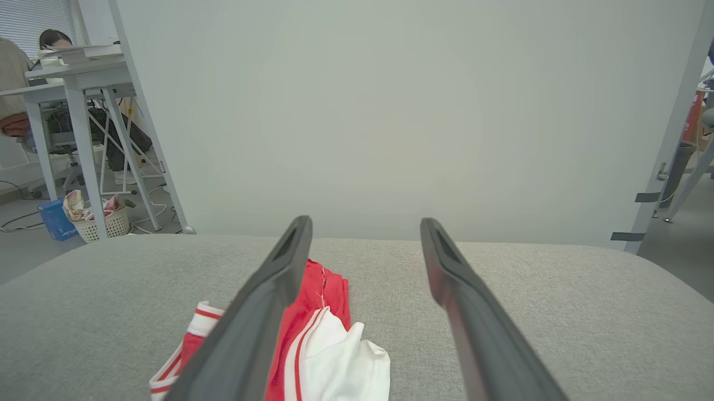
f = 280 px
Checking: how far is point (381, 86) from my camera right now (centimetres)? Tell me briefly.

From where the picture was taken, point (381, 86) is about 56.7 centimetres away.

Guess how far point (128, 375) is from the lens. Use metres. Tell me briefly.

The depth of point (128, 375) is 0.257 metres.

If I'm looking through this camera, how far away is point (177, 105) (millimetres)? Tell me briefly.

In this image, the depth of point (177, 105) is roughly 705 millimetres.

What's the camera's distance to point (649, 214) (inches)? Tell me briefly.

In this image, the depth of point (649, 214) is roughly 21.5 inches.

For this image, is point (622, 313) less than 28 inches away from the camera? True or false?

True

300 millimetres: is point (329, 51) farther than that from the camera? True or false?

True

